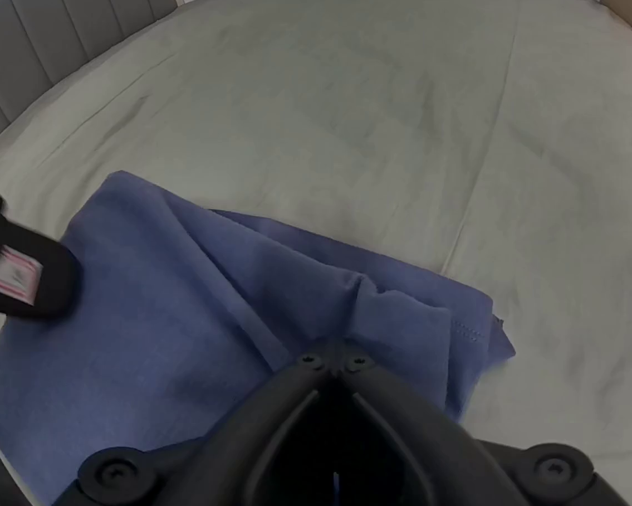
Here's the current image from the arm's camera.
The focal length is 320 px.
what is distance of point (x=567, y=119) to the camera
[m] 0.186 metres
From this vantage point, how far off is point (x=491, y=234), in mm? 149 millimetres
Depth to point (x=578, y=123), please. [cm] 18.2 centimetres
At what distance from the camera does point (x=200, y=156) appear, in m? 0.230 metres
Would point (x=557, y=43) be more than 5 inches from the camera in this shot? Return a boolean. true
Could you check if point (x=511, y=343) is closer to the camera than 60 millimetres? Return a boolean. false
